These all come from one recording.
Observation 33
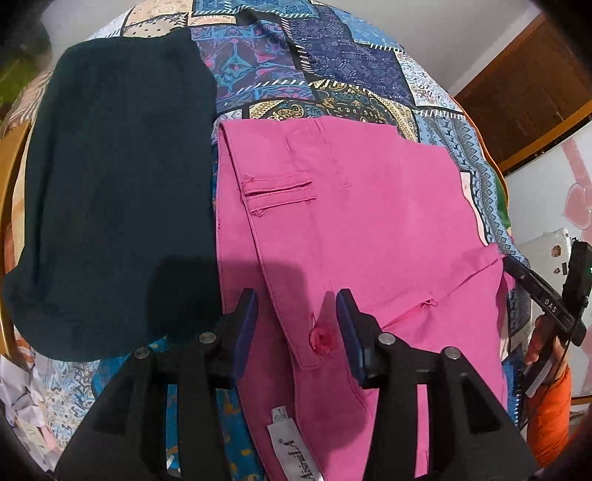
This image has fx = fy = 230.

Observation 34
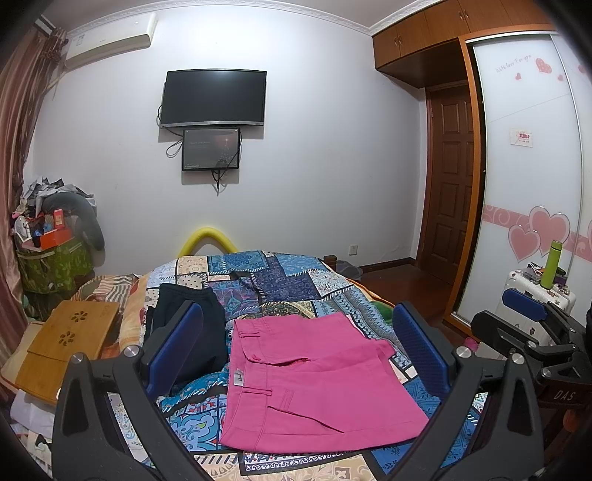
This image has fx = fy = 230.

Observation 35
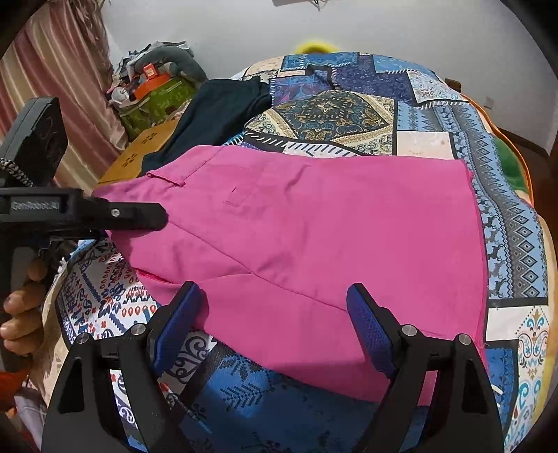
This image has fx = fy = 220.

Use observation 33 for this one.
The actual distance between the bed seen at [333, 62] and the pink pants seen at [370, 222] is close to 0.31 m.
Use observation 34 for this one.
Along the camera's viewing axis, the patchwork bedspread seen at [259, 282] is 0.84 m out.
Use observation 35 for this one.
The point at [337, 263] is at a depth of 0.13 m.
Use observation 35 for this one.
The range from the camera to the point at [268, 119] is 0.33 m.
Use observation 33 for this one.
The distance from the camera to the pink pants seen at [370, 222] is 0.16 m.
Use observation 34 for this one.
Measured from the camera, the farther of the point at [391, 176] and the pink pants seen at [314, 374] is the point at [391, 176].
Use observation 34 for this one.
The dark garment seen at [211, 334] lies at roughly 0.47 m from the camera.
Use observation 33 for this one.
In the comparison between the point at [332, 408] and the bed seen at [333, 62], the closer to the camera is the point at [332, 408].
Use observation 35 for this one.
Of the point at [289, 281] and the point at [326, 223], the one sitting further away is the point at [326, 223].
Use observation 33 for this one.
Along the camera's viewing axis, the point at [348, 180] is 0.17 m out.
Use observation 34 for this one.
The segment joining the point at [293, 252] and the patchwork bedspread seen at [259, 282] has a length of 1.03 m.
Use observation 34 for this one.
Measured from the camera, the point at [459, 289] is 1.19 m away.
